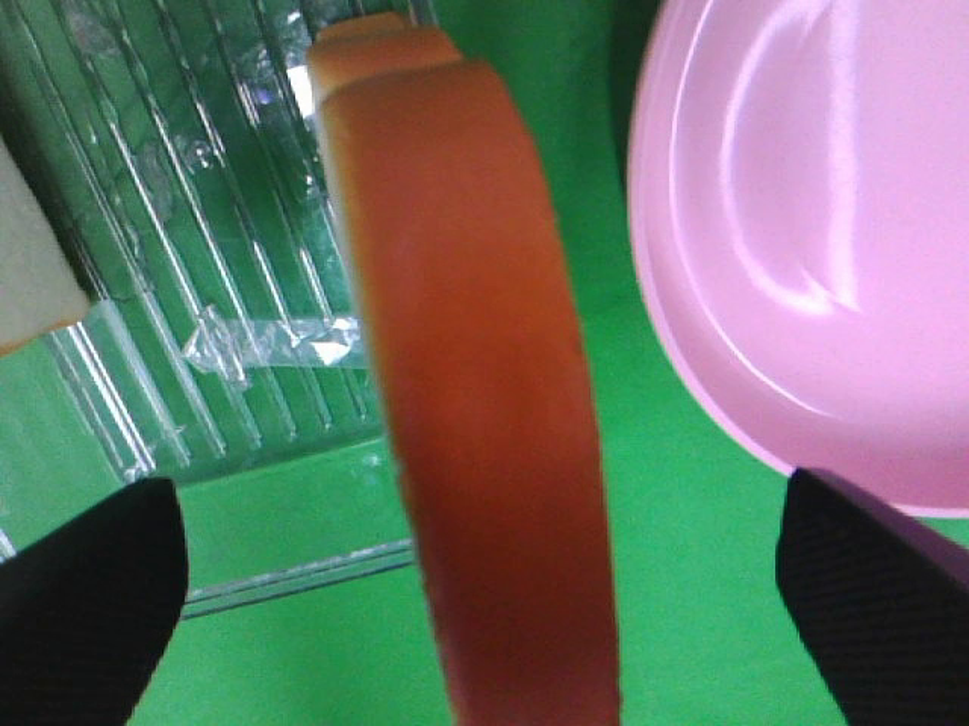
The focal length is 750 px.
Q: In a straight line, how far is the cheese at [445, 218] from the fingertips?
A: 2.5 in
